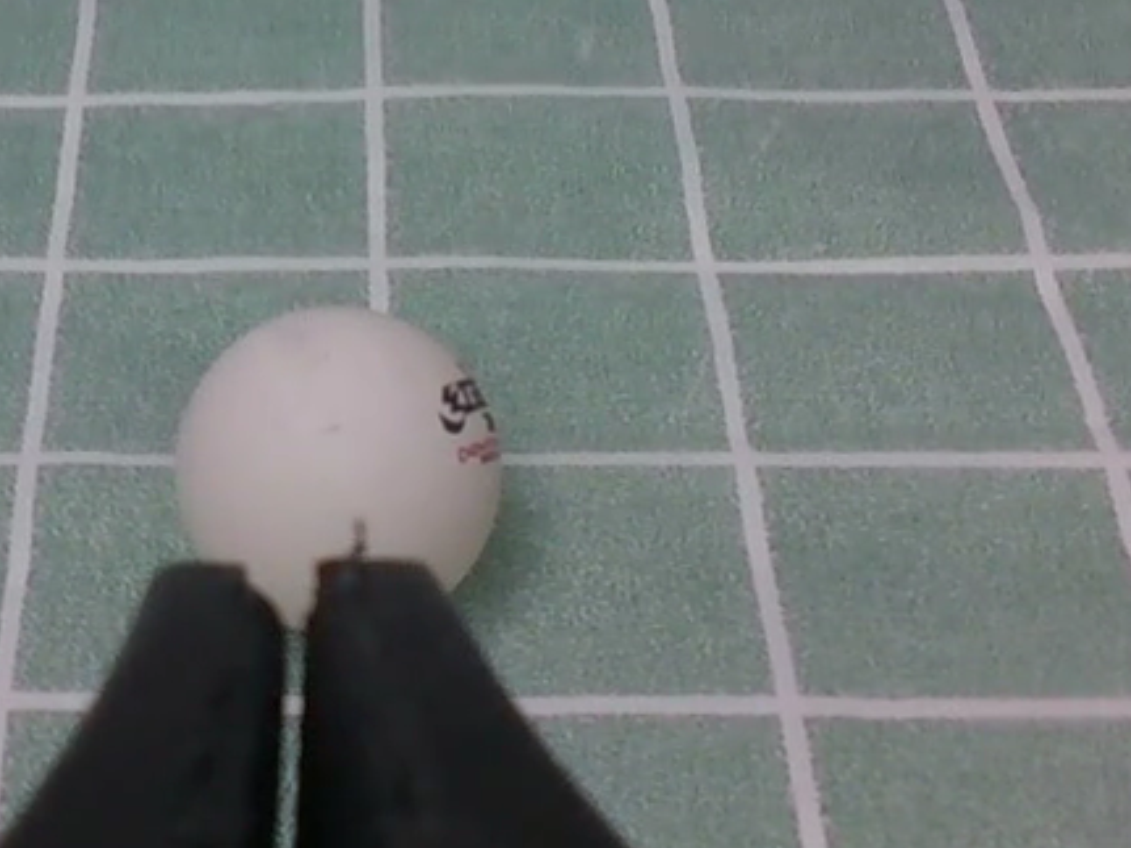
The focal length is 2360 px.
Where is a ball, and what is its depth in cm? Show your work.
Pixel: (339, 452)
Edges: (179, 499), (492, 417)
Size in pixels = √((492 - 179)² + (499 - 417)²) = 324 px
Actual size ≈ 3.8 cm
Distance = focal length × actual size / size in pixels = 2360 × 3.8 / 324 = 27.7 cm
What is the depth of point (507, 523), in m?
0.295
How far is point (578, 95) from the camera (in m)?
0.360
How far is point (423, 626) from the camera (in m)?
0.105
